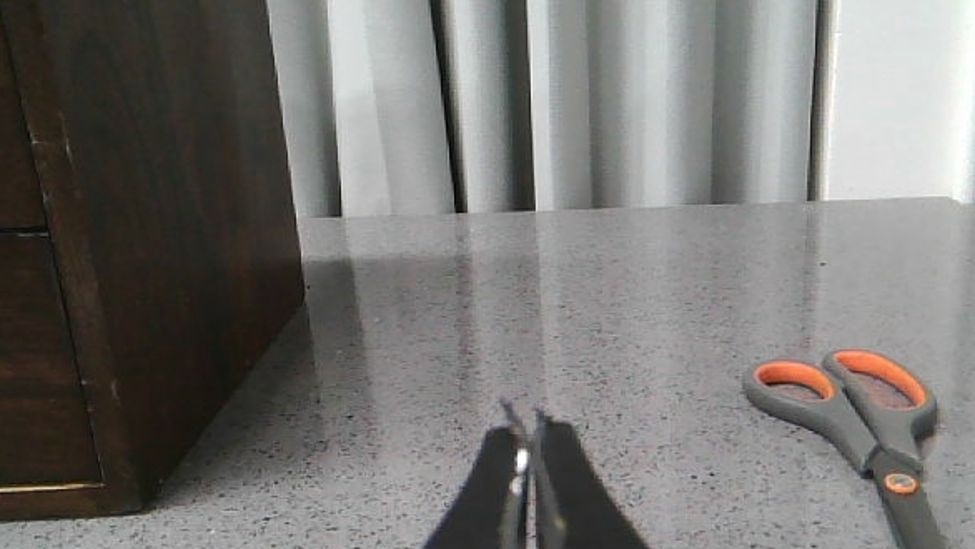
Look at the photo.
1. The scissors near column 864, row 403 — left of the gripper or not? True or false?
false
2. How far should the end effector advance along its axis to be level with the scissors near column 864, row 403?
approximately 210 millimetres
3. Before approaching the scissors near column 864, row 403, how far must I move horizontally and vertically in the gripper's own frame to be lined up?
148 millimetres right and 111 millimetres down
